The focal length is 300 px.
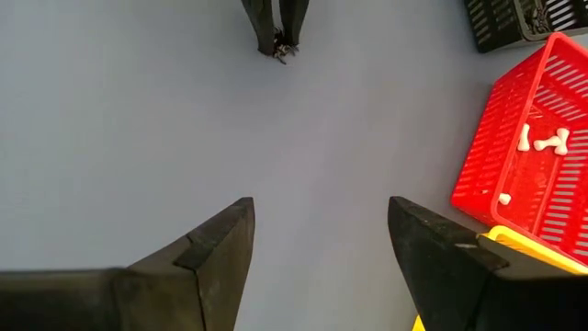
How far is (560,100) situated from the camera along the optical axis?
261 mm

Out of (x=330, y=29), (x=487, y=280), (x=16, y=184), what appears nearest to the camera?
(x=487, y=280)

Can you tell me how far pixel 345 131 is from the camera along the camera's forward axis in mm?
239

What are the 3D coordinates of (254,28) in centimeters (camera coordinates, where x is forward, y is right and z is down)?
(21.1, -2.8, -9.7)

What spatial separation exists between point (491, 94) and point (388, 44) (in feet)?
0.342

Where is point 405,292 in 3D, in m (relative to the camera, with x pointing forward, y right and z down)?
(0.232, 0.088, 0.100)

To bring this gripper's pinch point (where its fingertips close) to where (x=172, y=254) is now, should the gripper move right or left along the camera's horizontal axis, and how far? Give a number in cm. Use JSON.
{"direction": "left", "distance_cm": 3.7}

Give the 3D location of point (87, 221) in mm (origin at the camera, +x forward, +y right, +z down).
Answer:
(196, -136, 37)

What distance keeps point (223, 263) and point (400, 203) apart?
0.195ft

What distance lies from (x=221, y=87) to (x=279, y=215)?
105mm

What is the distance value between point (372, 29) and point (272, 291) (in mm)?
225

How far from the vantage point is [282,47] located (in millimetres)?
234

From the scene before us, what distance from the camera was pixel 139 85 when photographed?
0.212 m

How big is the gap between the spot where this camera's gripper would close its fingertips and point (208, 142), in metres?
0.134

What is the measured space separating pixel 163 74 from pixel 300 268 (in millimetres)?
174

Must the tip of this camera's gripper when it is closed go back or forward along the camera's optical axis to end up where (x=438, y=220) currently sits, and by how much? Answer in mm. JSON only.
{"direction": "back", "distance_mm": 26}

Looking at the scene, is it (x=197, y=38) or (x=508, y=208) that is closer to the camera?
(x=197, y=38)

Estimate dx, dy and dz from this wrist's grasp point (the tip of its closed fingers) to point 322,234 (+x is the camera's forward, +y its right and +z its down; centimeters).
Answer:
(11.6, 1.1, 3.4)

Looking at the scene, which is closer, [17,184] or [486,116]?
[17,184]

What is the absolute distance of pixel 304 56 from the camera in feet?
0.785

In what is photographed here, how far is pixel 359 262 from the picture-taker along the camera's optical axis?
228 millimetres

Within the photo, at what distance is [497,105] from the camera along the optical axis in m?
0.245

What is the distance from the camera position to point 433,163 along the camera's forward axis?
25.0 centimetres

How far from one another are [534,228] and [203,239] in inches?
11.82

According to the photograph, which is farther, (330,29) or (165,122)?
(330,29)

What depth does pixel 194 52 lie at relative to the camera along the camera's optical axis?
0.729ft

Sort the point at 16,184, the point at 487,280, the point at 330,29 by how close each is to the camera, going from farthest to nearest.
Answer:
the point at 330,29
the point at 16,184
the point at 487,280
